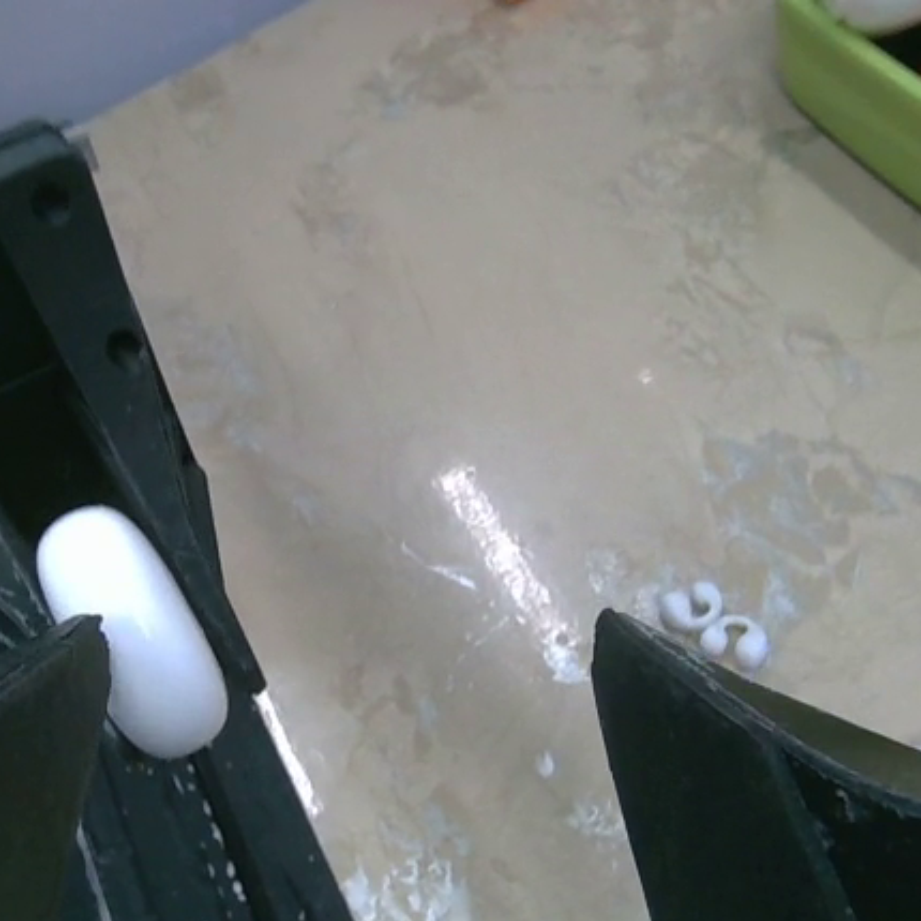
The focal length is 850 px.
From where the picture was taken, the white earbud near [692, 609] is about 0.388 meters away.
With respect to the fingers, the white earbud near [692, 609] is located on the right.
